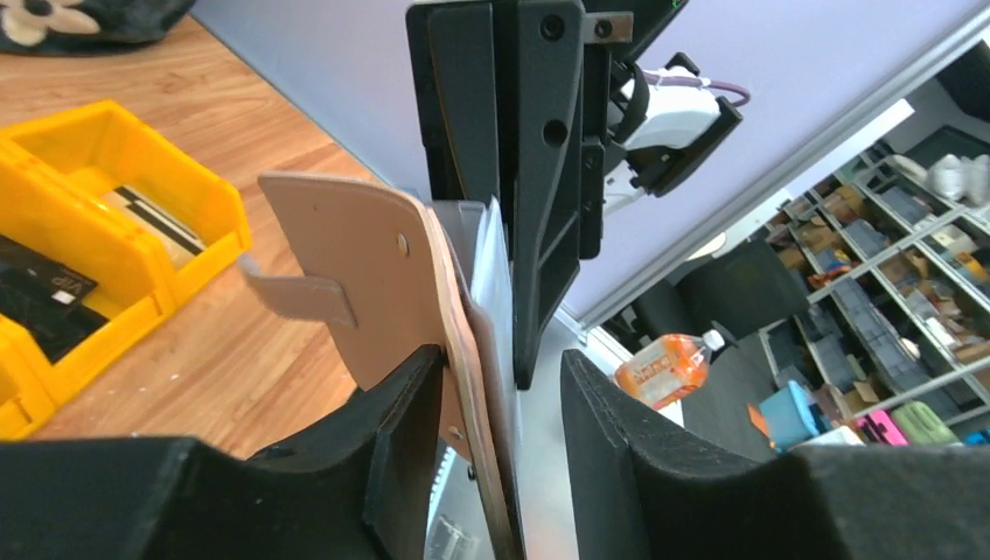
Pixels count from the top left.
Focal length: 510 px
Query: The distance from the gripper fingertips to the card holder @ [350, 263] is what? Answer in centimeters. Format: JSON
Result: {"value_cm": 5.4}
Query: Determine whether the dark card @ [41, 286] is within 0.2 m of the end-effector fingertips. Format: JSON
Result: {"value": false}
